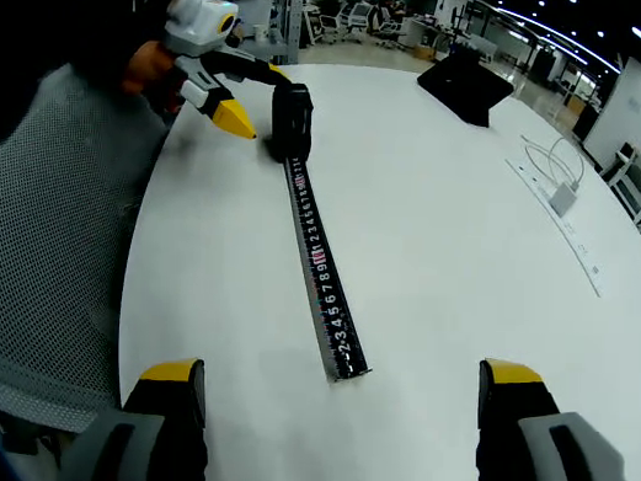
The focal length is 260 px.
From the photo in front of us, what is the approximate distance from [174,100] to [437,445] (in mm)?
435

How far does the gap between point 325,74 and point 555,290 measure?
62.2cm

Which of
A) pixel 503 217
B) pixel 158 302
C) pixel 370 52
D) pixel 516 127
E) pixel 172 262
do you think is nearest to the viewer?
pixel 158 302

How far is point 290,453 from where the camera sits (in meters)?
0.137

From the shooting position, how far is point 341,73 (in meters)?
0.546

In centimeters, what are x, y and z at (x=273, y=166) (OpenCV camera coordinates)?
(-5.7, -8.9, 30.6)

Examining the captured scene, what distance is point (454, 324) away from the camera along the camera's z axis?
0.200 m

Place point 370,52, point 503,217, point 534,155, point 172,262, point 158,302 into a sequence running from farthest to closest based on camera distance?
point 370,52 > point 534,155 > point 503,217 > point 172,262 > point 158,302

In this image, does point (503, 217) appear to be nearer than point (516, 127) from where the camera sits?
Yes

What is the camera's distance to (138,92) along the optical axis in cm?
23.0

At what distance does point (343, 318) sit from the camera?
18.7cm

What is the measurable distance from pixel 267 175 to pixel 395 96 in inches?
14.46

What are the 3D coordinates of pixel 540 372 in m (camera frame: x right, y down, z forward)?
(0.217, 0.132, 0.165)

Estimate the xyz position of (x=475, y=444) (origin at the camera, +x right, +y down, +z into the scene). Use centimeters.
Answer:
(12.2, 16.6, 13.3)

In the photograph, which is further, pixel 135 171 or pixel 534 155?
pixel 534 155

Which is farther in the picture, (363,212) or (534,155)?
(534,155)

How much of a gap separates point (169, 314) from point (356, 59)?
3.773 meters

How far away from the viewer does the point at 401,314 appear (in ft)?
0.672

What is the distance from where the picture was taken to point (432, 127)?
0.410m

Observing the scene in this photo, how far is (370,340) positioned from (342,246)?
90 millimetres

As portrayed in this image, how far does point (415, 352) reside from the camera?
185mm

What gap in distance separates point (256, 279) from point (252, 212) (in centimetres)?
7.8

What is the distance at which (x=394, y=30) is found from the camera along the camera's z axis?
140.77 inches
